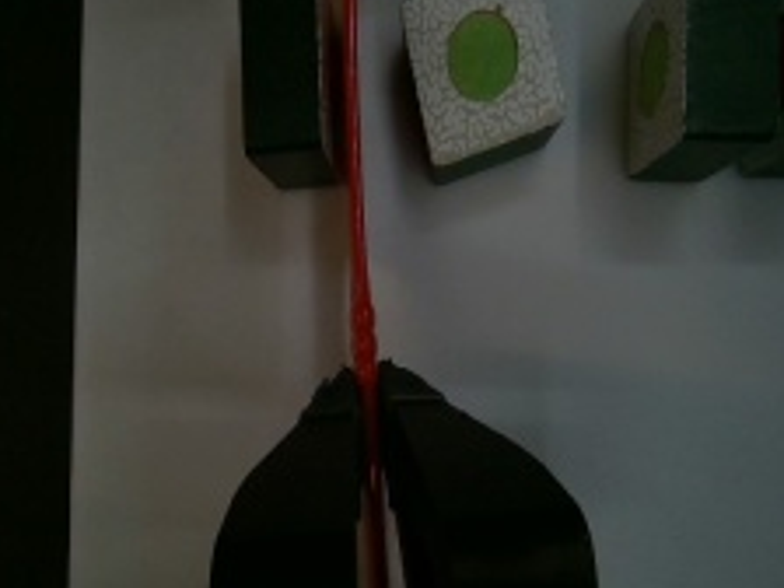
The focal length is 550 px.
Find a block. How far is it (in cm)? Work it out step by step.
Location: (481, 54)
Edges: (413, 81), (554, 53)
Span in pixels = sqrt((554 - 413)^2 + (81 - 53)^2) = 144 px
True span ≈ 3.0 cm
Distance from the camera = focal length * true span / span in pixels = 550 * 3.0 / 144 = 11.5 cm
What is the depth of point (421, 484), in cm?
8.6
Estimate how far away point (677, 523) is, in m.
0.13
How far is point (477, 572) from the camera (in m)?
0.07
